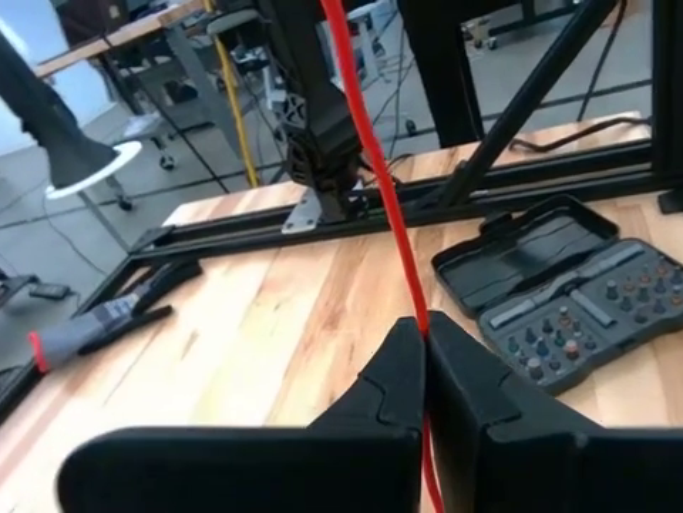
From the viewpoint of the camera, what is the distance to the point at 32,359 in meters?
0.606

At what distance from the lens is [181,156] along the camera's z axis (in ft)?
12.585

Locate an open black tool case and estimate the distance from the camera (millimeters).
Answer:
(575,291), 355 millimeters

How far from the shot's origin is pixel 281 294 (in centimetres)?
54.6

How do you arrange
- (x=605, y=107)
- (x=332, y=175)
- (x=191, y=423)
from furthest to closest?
(x=605, y=107), (x=332, y=175), (x=191, y=423)

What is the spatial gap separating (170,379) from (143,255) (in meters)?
0.294

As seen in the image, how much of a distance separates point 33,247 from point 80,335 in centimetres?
343.3

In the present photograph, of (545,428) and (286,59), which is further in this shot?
(286,59)

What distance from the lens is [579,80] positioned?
7.659ft

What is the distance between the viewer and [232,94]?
40.60 inches

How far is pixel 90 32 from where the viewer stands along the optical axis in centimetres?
284.5

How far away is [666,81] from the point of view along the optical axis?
1.224ft

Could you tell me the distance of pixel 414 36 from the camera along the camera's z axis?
0.827m

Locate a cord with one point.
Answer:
[374, 151]

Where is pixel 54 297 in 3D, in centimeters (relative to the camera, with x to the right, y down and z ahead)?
(-161.4, 23.0, 271.3)

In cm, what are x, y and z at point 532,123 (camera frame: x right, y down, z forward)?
(92.1, -64.0, 214.9)

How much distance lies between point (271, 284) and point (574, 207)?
1.158 ft

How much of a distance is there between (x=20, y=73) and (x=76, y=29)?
4.738 ft

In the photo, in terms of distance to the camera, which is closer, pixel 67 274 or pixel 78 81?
pixel 67 274
